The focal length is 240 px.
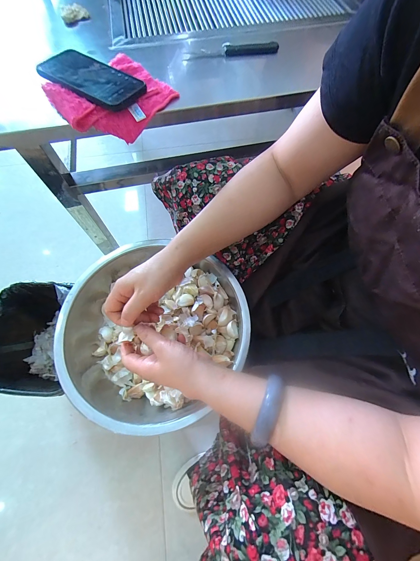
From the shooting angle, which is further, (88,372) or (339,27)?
(339,27)

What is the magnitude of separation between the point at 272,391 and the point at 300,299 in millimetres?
174

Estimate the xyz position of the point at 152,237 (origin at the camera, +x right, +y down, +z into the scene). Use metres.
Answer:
(-0.225, -0.168, 0.934)

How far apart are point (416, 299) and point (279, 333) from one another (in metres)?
0.226

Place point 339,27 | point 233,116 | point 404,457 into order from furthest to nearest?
point 339,27 > point 233,116 > point 404,457

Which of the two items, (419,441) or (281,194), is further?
(281,194)

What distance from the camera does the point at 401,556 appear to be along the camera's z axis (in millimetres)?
227

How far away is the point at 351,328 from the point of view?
0.326 metres

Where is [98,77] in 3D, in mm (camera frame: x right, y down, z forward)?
(-162, -294, 341)

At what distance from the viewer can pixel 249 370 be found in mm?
356

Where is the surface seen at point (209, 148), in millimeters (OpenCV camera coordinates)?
(-1, -275, 491)

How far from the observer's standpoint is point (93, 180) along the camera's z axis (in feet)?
1.557

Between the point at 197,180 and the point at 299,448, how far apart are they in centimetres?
36.5

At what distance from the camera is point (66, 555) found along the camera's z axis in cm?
59.0

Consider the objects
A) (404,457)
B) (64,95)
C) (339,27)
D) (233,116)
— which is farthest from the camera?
(339,27)

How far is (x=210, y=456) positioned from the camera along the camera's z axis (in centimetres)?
43.4

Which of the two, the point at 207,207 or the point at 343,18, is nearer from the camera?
the point at 207,207

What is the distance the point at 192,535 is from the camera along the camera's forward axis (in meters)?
0.585

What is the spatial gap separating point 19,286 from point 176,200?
16.78 inches

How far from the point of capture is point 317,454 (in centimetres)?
22.5

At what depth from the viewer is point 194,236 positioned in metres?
0.320

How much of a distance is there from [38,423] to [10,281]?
1.706 feet

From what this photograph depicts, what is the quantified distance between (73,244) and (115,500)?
807 millimetres
